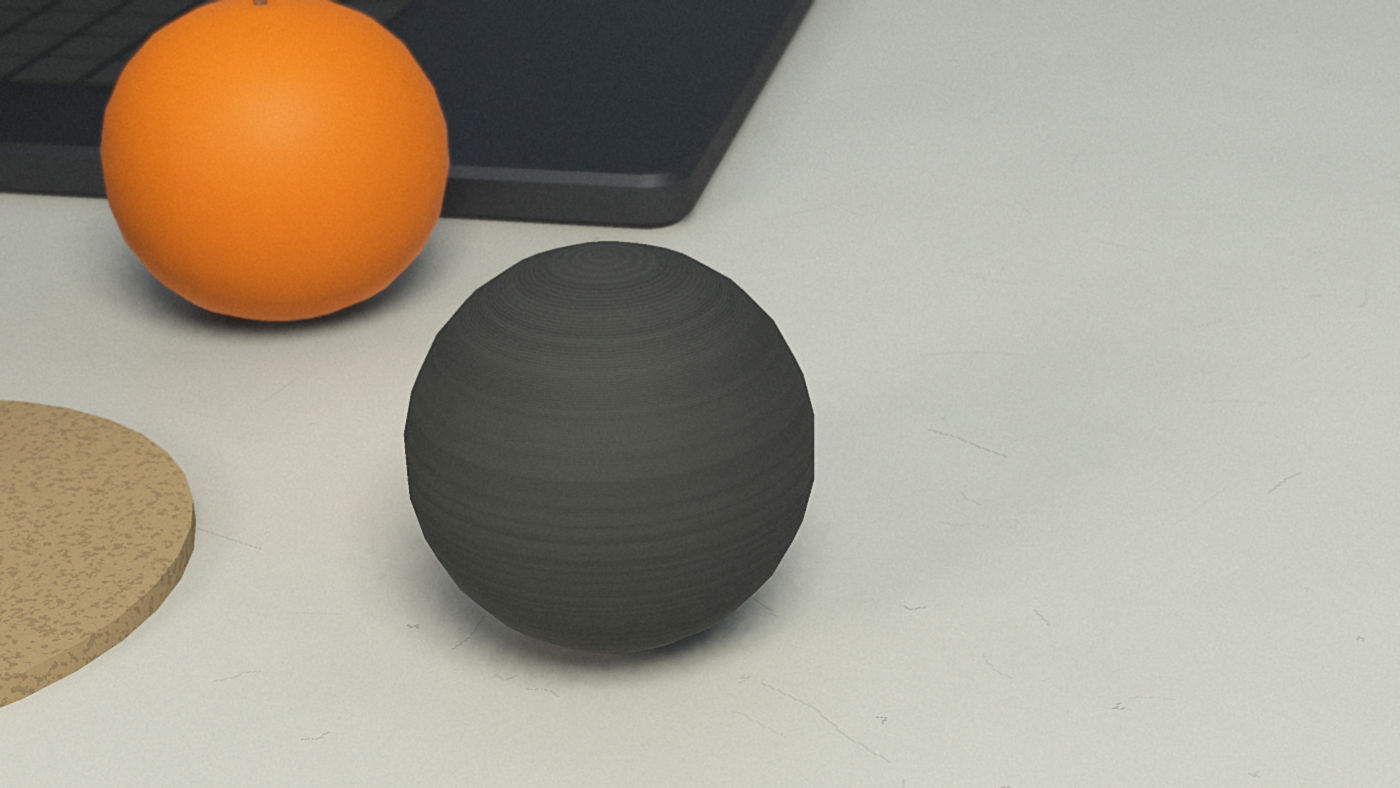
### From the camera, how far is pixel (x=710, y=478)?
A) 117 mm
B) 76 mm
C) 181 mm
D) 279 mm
D)

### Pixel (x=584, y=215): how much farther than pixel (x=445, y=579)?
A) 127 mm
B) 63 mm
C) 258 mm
A)

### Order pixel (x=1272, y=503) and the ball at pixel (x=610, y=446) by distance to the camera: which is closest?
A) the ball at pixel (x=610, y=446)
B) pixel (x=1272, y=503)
A)

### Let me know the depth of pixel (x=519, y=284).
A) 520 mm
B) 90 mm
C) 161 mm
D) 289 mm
D)

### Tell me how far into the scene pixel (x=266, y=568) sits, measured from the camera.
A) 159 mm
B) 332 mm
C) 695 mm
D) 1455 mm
B)

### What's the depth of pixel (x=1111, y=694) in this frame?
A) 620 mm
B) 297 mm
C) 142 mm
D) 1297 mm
B)

